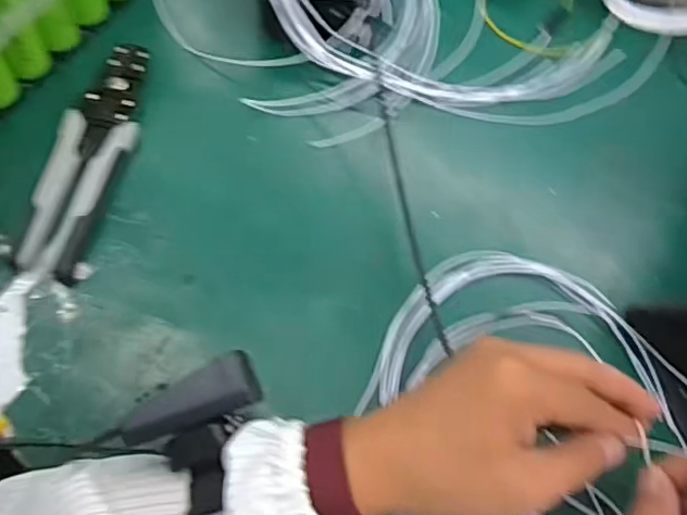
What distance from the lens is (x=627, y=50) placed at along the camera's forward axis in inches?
21.58

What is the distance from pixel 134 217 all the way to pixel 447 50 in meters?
0.287

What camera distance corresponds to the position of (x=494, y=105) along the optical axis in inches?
20.55

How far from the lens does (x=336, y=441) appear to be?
0.322 meters

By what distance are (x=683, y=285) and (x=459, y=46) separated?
25.1cm

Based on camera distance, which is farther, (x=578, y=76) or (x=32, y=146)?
(x=578, y=76)

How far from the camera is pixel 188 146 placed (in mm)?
467

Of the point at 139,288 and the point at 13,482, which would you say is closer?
the point at 13,482

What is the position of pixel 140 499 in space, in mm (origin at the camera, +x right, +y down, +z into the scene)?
(-99, 116, 313)

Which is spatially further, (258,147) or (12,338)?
(258,147)

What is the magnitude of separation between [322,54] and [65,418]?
31.6cm

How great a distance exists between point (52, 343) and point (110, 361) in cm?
3.8

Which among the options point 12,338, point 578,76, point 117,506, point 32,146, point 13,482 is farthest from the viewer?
point 578,76

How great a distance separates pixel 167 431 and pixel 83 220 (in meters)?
0.185

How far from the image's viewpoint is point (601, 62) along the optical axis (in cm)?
54.3

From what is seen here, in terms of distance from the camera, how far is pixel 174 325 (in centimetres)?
41.8

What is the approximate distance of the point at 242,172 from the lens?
0.473 metres

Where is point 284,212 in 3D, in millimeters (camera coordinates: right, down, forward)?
(-45, -34, 473)

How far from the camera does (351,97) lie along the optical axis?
19.68 inches

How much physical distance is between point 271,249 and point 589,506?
0.847ft

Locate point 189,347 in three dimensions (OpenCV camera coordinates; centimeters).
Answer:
(-9.9, 5.7, 41.2)

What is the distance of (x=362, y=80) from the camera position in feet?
1.634

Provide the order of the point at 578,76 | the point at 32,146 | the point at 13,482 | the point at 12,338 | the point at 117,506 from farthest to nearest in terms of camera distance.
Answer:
the point at 578,76, the point at 32,146, the point at 12,338, the point at 13,482, the point at 117,506
